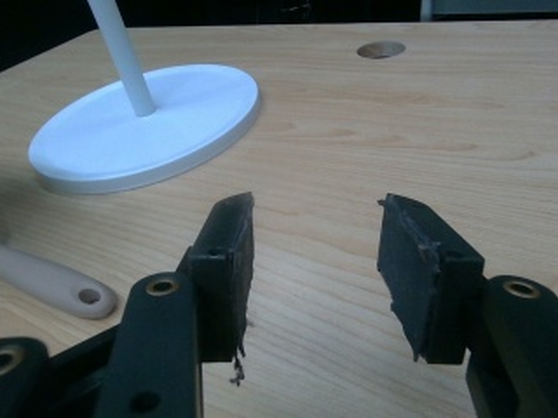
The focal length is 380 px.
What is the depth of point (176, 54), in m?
0.50
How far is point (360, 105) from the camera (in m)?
0.32
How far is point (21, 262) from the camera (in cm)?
20.7
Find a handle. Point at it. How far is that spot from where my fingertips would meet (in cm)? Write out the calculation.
Where the fingertips would meet: pixel (310, 230), depth ≈ 11.2 cm
Handle: pixel (58, 284), depth ≈ 19.5 cm
Forward = object depth - fingertip depth = 19.5 - 11.2 = 8.3 cm
Right of the fingertips ≈ -12.3 cm
Down from the fingertips ≈ 3.3 cm
Straight-line distance = √(forward² + right² + down²) = √(8.3² + (-12.3)² + 3.3²) = 15.2 cm
